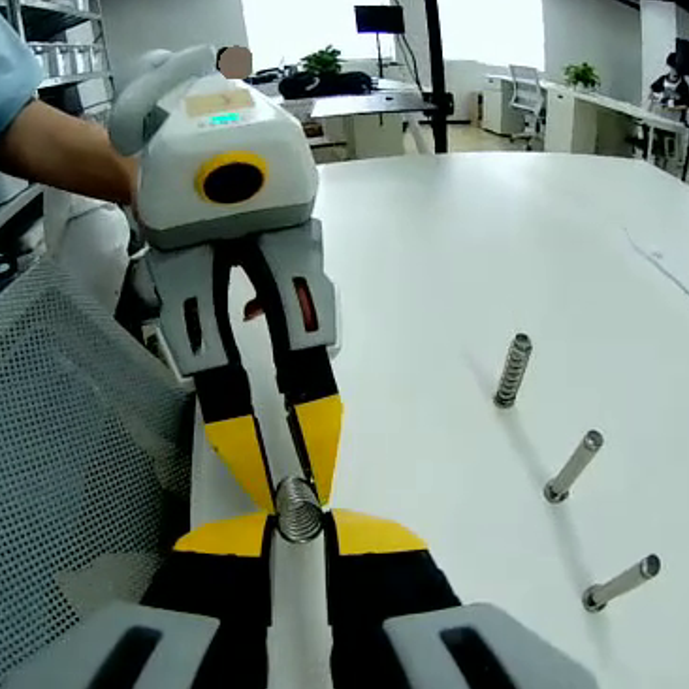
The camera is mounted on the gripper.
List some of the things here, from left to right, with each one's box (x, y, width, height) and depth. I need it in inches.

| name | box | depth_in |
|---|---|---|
| white storage bin | [47, 43, 26, 34] | 63.7 |
| white storage bin | [72, 45, 22, 30] | 76.1 |
| green potted plant | [303, 45, 40, 32] | 101.7 |
| black monitor | [354, 6, 51, 28] | 122.9 |
| white office chair | [508, 64, 36, 87] | 120.8 |
| metal bolt | [544, 429, 60, 76] | 7.3 |
| green potted plant | [563, 62, 38, 28] | 102.3 |

